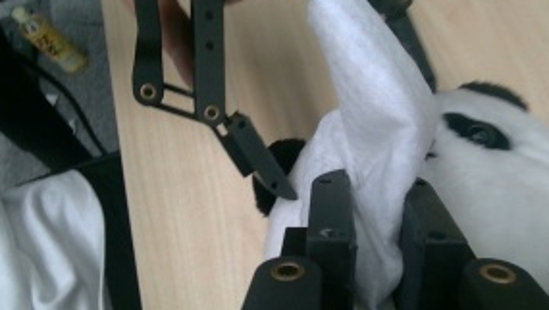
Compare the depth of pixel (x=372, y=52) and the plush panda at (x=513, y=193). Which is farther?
plush panda at (x=513, y=193)
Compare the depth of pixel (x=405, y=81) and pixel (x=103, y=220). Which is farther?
pixel (x=103, y=220)
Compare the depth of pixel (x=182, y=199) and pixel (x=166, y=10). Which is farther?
pixel (x=182, y=199)
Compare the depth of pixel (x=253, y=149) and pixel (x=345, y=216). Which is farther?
pixel (x=253, y=149)
